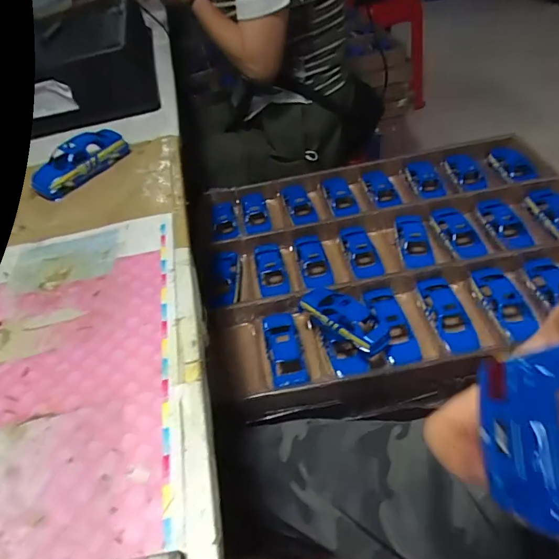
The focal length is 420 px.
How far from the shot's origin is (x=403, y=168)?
0.822m

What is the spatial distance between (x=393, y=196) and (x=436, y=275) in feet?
0.719

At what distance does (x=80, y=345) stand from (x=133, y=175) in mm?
263

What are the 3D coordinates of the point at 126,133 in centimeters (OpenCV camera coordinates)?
(-24.0, -22.7, 65.1)

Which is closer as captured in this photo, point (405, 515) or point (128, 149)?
point (405, 515)

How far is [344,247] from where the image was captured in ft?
2.343

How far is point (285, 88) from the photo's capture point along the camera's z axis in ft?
2.786

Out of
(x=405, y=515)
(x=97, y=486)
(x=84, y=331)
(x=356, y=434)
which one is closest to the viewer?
(x=97, y=486)

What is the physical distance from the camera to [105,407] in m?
0.315

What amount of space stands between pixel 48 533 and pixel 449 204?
0.701 metres

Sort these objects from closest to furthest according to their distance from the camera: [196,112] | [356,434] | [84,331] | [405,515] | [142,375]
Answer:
[142,375]
[84,331]
[405,515]
[356,434]
[196,112]

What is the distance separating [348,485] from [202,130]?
2.775 ft

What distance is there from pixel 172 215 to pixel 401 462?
0.360 metres

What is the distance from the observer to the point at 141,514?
26.3 cm

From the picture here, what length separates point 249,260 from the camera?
0.717 m

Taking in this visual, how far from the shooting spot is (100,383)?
33.0 cm

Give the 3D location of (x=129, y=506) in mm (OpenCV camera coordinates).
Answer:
(-96, 145, 267)

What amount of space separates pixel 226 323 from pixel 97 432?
0.356 metres

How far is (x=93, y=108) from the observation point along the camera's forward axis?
626 millimetres

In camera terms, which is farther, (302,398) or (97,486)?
(302,398)

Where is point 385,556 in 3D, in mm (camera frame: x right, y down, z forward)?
(111, 290, 437)

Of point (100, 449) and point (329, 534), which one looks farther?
point (329, 534)

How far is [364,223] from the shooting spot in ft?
2.399
